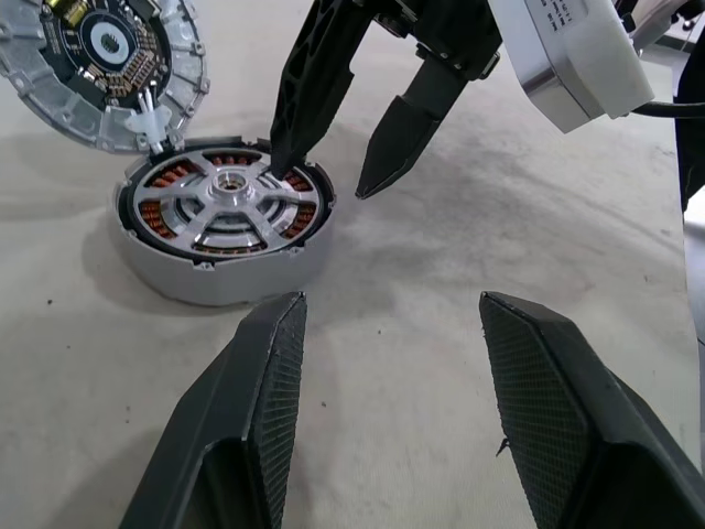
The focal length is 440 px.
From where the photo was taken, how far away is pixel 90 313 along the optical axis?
0.536 feet

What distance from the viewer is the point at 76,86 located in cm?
16.2

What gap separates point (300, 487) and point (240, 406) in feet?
0.280

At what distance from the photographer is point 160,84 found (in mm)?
196

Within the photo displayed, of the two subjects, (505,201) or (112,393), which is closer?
(112,393)

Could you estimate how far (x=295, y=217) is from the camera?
7.41 inches

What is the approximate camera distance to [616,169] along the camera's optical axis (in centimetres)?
33.4

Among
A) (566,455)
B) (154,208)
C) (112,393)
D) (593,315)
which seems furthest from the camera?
(593,315)

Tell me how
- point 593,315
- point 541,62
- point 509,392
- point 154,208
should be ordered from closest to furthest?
1. point 509,392
2. point 541,62
3. point 154,208
4. point 593,315

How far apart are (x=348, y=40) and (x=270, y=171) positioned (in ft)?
0.224

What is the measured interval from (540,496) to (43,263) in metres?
0.194

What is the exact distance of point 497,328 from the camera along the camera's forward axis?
0.319 ft

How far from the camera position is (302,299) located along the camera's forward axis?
0.360ft

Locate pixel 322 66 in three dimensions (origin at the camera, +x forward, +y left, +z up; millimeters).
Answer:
(168, 14, 76)

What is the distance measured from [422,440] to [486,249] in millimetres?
117

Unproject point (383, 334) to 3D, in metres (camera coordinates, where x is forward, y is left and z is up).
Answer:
(0.181, -0.011, -0.030)

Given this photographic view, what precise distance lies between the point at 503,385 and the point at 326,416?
0.250 ft

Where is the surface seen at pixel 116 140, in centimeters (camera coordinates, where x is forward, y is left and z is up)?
(17.6, 9.9, 5.0)

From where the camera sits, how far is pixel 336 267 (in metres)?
0.204

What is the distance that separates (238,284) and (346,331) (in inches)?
1.86

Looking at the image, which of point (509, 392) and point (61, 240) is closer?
point (509, 392)

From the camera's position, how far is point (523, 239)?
0.809ft

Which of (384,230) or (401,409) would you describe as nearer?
(401,409)
